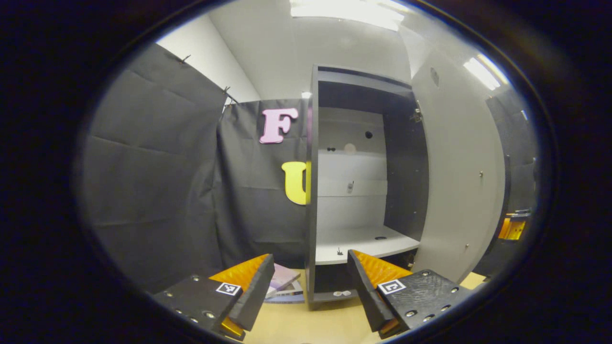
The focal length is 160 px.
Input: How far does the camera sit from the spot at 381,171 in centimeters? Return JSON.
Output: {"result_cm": 69.4}
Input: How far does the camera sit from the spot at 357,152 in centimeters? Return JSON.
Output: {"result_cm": 69.7}
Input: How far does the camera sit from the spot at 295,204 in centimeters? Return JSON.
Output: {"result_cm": 102.3}
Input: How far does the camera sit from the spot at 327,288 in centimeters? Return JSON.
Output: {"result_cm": 44.3}
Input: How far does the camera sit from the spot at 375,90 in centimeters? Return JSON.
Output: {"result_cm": 43.2}
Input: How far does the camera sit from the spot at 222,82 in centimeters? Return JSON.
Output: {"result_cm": 142.3}
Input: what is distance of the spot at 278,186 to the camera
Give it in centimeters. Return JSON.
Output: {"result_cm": 105.1}
